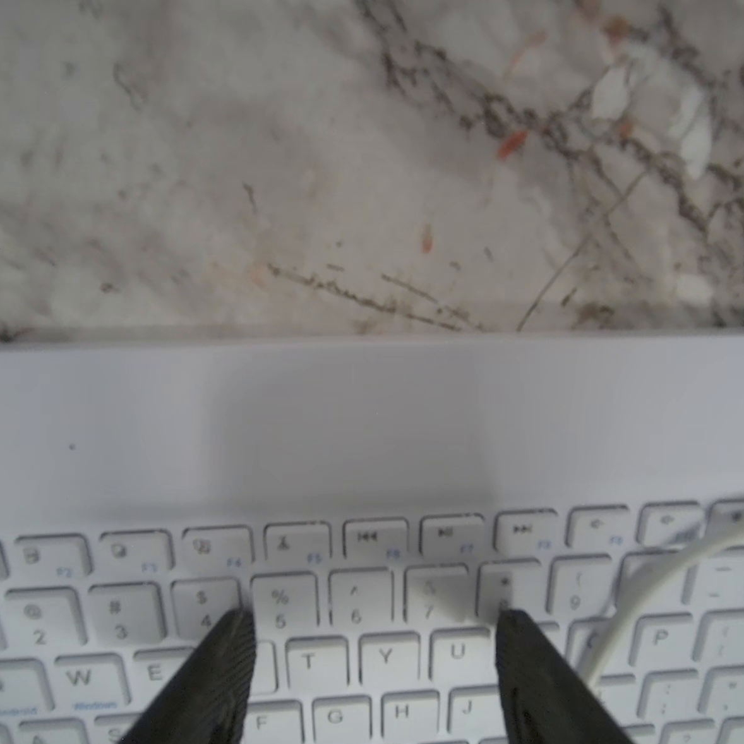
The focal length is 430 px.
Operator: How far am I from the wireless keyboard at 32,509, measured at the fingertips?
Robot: 3 inches
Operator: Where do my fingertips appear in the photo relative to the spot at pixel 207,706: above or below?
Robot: above
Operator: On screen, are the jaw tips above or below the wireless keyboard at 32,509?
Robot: below
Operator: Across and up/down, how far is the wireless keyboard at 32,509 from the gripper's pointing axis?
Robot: 3 inches left, 1 inch up
